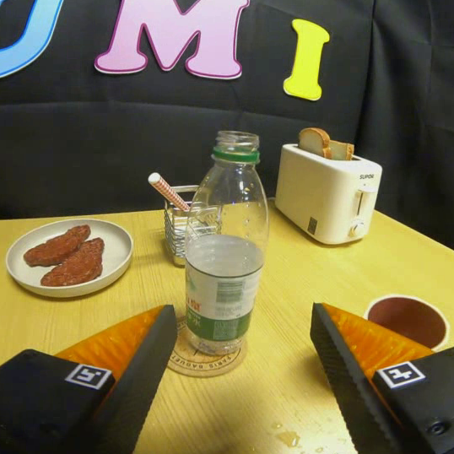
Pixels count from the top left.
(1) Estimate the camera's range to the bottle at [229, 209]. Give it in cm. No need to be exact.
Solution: ~17 centimeters
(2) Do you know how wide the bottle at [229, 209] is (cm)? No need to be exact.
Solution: ~5 centimeters
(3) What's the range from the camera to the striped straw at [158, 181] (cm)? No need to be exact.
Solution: ~29 centimeters
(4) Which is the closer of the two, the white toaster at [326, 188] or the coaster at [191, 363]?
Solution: the coaster
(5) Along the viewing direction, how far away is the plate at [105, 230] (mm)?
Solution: ~414 millimeters
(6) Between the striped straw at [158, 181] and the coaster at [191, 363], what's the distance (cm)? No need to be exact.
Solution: ~22 centimeters
